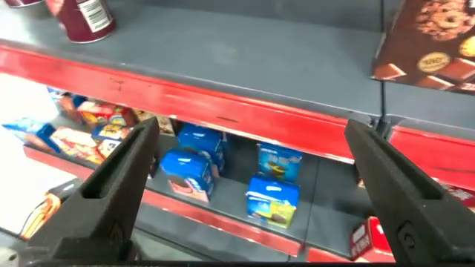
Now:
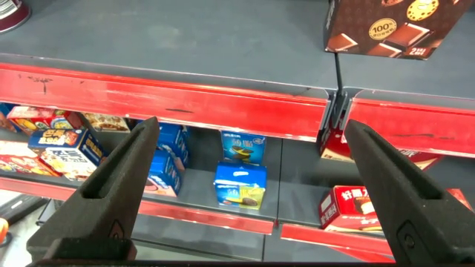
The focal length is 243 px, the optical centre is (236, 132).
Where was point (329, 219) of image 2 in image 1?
[361, 251]
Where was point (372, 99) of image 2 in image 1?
[415, 128]
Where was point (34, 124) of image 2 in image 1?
[97, 118]
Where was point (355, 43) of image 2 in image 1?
[404, 73]
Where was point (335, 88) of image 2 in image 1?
[378, 115]
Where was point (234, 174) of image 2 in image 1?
[266, 188]
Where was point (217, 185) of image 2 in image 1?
[248, 197]
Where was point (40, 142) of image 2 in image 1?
[100, 134]
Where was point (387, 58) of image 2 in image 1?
[438, 90]
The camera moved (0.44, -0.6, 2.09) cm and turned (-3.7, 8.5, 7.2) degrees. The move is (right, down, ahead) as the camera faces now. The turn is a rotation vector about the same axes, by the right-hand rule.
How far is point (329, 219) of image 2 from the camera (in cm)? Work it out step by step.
Match in image 1: (361, 251)
Lens distortion: small
Without the rotation = (361, 251) rotated by (3.7, -8.5, -7.2) degrees = (327, 213)
Parallax in y = 213 − 219 = -6 px, too small to triangulate
Depth ≈ 50.2 cm
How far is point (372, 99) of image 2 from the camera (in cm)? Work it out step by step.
Match in image 1: (415, 128)
Lens distortion: small
Without the rotation = (415, 128) rotated by (3.7, -8.5, -7.2) degrees = (363, 95)
Parallax in x = 363 − 372 = -9 px, too small to triangulate
Depth ≈ 20.6 cm
